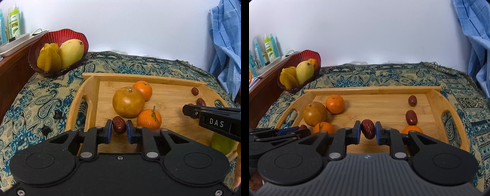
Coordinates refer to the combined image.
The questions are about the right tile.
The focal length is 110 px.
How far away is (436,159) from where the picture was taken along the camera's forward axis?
0.154 feet

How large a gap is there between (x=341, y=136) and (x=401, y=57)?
52.4 centimetres

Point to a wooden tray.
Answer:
(436, 96)

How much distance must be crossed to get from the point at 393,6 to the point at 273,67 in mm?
622

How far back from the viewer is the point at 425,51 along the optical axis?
47.3cm

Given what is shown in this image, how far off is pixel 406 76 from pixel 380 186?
35.6 centimetres

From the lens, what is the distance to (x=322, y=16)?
0.43 meters

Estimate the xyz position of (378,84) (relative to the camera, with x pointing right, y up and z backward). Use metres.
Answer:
(0.030, 0.034, -0.327)

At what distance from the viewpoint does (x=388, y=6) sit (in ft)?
1.23

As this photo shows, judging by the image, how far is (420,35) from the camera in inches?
17.06

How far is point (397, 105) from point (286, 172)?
230 mm

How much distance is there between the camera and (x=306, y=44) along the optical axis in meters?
0.54

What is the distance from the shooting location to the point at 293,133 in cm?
13.9

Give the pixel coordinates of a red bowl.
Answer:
(309, 55)

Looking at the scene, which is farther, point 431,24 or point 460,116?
point 431,24

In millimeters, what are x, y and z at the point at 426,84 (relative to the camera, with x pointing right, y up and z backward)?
(172, 34, -304)

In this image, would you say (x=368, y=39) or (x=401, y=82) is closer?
(x=401, y=82)

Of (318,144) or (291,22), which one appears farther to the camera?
(291,22)

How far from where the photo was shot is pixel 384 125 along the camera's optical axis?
20.4 centimetres
